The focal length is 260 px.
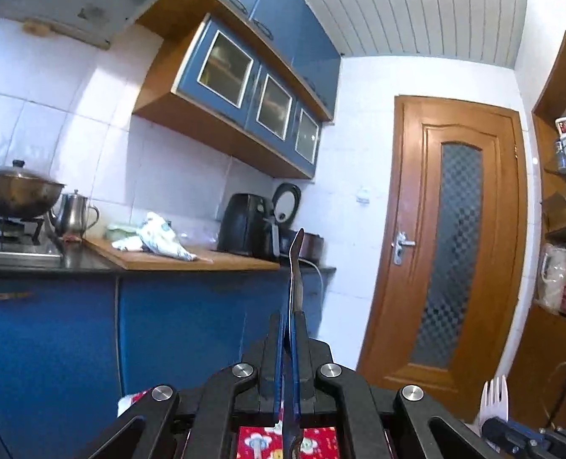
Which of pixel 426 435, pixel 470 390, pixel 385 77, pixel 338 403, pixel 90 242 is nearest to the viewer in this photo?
pixel 426 435

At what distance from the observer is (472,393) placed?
969 millimetres

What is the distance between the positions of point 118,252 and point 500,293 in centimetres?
165.6

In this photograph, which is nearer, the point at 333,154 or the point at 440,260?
the point at 440,260

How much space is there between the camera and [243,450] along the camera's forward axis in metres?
0.27

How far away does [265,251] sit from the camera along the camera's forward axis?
1199 millimetres

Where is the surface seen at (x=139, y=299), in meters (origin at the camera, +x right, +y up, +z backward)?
(-0.324, -0.150, -0.505)

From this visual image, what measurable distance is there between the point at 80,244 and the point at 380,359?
151.5 cm

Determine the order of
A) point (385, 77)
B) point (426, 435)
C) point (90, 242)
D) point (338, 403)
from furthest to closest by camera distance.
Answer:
point (385, 77), point (90, 242), point (338, 403), point (426, 435)

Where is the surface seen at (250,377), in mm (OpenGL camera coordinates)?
(-11, -46, -72)

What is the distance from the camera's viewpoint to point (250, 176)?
5.158 feet

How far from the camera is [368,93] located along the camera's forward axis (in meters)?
1.54

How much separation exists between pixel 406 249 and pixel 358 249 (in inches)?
11.29

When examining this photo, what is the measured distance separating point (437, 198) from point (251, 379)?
1.48 metres

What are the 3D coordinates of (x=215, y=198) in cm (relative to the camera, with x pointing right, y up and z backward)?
(-36.1, 16.7, -135.2)

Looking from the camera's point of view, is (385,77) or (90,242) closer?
(90,242)

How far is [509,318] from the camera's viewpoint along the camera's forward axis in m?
0.95

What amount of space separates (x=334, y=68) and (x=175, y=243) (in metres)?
1.62

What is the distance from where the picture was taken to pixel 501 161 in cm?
107.5

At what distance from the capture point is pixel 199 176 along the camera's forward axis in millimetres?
1241

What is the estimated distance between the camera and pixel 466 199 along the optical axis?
1.17 meters

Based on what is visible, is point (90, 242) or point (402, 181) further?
point (402, 181)

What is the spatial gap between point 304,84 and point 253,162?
53.8 centimetres
